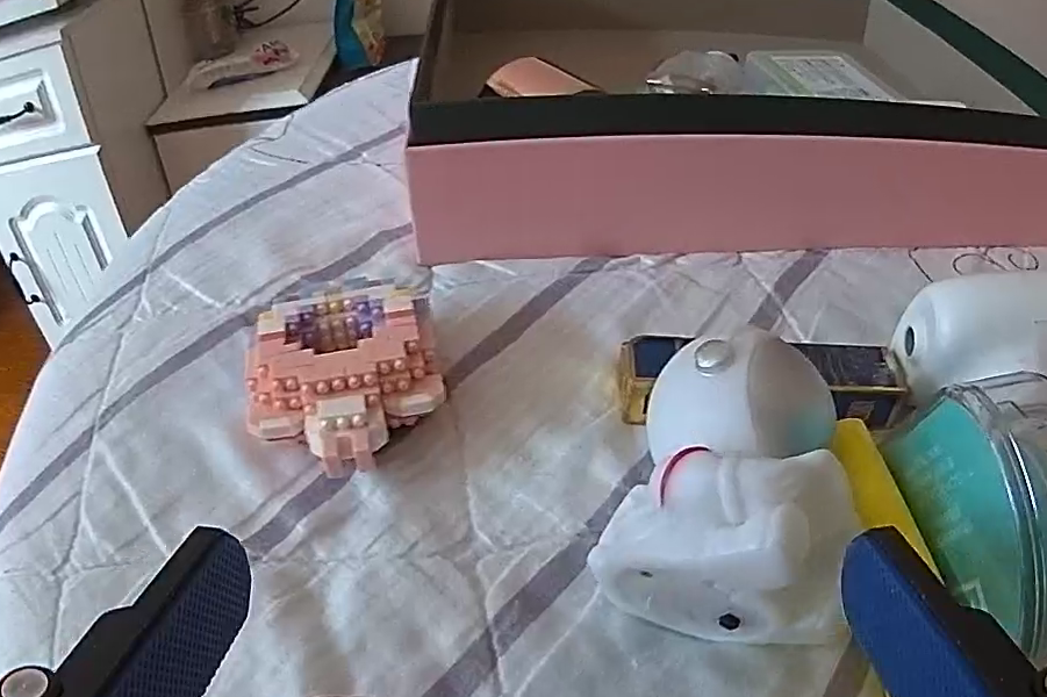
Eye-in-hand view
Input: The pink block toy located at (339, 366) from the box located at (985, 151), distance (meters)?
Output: About 0.235 meters
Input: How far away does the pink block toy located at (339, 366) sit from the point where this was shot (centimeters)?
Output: About 17.2 centimeters
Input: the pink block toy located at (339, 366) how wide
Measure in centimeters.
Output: About 5.0 centimeters
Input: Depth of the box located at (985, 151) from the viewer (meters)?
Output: About 0.225 meters
